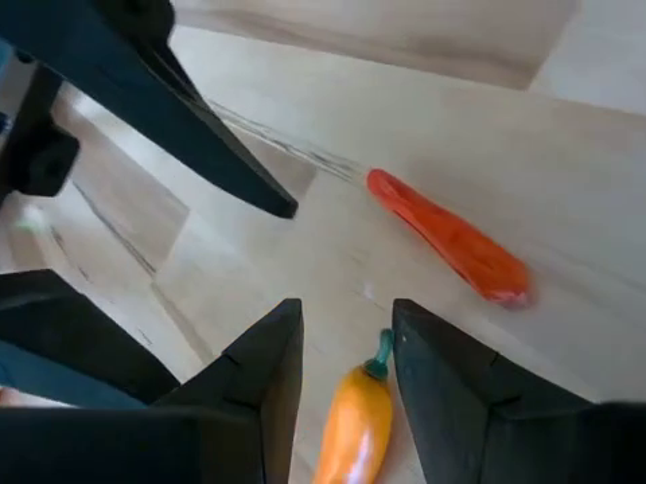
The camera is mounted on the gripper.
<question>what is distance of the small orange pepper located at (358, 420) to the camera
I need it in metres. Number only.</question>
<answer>0.107</answer>
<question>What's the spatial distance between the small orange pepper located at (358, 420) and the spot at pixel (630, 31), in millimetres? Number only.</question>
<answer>112</answer>
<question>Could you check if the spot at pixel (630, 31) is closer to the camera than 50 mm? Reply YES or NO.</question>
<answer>NO</answer>
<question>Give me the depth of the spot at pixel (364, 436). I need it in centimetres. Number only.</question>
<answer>10.6</answer>
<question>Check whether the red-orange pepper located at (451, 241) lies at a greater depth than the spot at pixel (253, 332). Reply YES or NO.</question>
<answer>YES</answer>
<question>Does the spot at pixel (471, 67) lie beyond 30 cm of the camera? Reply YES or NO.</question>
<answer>NO</answer>
